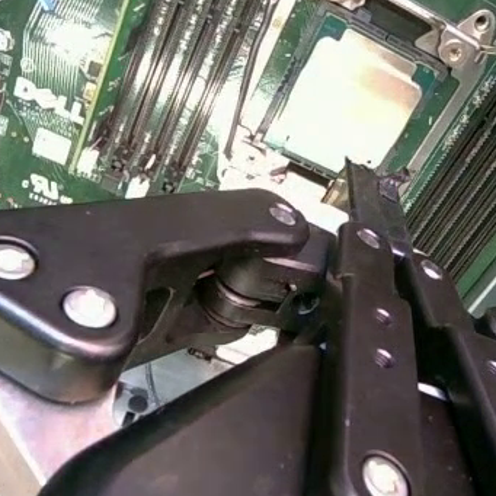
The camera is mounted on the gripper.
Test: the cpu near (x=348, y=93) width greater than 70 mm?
nope
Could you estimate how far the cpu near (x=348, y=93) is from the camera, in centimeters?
20.4
